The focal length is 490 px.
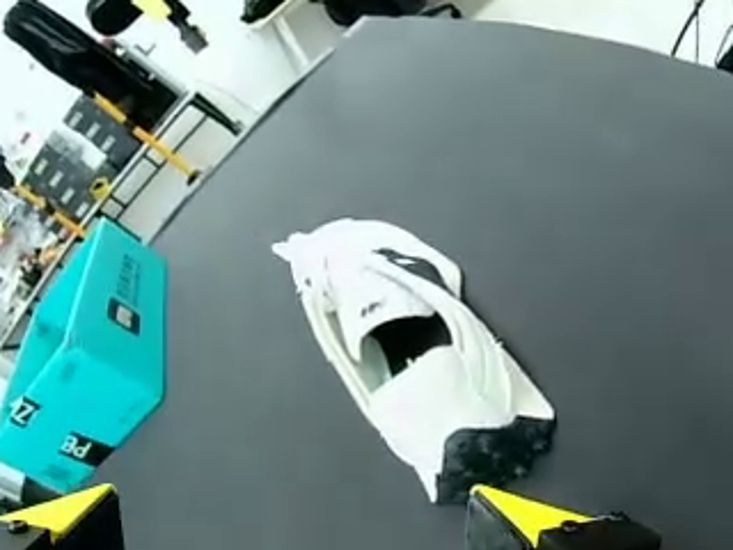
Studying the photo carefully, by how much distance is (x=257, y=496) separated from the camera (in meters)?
0.382

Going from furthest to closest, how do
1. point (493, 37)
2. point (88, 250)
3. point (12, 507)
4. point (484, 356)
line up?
point (12, 507) → point (88, 250) → point (493, 37) → point (484, 356)

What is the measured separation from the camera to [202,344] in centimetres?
60.4

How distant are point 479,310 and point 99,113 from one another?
2.836 metres

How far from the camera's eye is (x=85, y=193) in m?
2.669

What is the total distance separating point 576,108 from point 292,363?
1.236ft

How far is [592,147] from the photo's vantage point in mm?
381

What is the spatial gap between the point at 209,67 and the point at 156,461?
9.781ft

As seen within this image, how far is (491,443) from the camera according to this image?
23.4cm

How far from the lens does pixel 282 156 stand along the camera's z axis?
82.1cm

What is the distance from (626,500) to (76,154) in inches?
125.54

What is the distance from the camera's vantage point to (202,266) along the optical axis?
75.8cm

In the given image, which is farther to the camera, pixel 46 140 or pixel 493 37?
pixel 46 140

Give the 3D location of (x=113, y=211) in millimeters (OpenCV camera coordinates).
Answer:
(-1848, -497, 3210)

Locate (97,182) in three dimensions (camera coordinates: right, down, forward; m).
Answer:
(-1.680, -0.623, 2.694)

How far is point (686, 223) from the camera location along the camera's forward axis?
28.6cm

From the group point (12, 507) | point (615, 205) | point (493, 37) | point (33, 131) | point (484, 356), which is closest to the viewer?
point (484, 356)

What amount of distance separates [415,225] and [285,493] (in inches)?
10.89

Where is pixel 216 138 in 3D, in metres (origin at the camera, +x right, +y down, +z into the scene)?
(-1.019, -0.967, 3.173)

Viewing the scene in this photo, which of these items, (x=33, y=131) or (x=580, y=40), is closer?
(x=580, y=40)

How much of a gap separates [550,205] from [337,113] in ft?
1.623

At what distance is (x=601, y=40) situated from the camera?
454 mm
